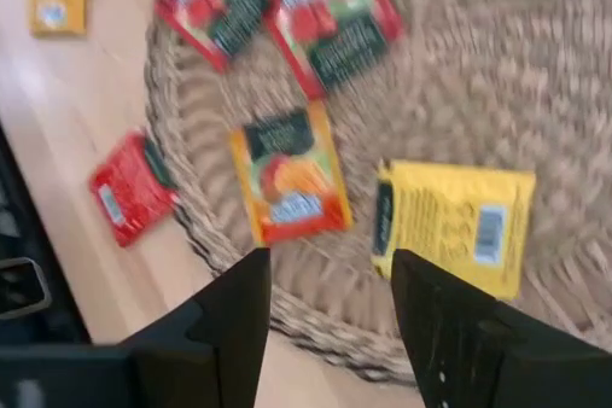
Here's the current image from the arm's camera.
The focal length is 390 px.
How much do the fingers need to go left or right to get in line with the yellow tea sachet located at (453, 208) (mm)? right: 70 millimetres
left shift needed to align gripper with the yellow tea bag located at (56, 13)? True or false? true
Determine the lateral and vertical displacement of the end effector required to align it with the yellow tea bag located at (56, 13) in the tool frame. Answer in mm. left: 207 millimetres and up: 90 millimetres
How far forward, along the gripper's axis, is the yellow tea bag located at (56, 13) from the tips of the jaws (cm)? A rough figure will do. ~25 centimetres
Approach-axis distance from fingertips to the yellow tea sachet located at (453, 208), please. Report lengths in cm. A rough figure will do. ~9 centimetres
